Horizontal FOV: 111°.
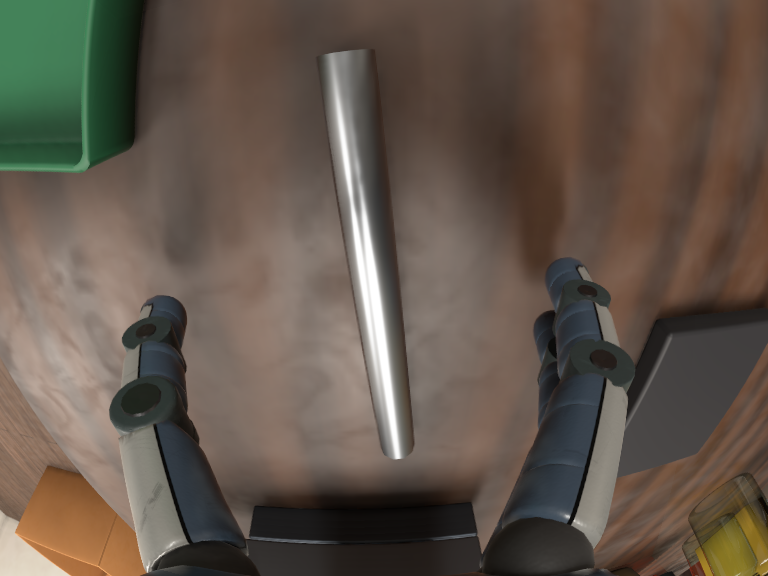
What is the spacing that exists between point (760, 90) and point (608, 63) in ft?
0.281

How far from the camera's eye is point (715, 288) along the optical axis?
14.7 centimetres

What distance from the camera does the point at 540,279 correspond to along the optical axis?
140 millimetres

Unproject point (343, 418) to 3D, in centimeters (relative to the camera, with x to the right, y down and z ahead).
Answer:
(-1.9, 6.0, 17.5)

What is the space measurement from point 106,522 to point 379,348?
224.7 cm

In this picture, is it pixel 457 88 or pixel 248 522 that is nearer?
pixel 457 88

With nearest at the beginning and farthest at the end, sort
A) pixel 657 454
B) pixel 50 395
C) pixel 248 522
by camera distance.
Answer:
pixel 50 395
pixel 657 454
pixel 248 522

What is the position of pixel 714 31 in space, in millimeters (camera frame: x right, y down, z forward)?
(122, -95, 88)

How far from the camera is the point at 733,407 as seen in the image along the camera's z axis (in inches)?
8.04

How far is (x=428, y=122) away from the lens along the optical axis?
111 mm

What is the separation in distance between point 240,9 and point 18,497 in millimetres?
4106

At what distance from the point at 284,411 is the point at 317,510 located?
0.095 meters

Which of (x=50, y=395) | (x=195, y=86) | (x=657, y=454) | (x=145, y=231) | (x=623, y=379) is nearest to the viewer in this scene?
(x=623, y=379)

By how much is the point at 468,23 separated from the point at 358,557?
253mm

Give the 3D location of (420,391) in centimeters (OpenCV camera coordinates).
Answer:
(1.6, 4.5, 16.7)

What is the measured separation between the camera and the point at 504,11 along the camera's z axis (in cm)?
9.3

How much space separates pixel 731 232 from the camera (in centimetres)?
13.1

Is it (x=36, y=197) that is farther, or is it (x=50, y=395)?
(x=50, y=395)

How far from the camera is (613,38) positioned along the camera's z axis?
0.095m

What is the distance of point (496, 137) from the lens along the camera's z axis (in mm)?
113

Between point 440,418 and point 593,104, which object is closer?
point 593,104

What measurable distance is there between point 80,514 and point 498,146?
8.009 feet

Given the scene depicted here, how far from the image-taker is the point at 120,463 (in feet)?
0.658
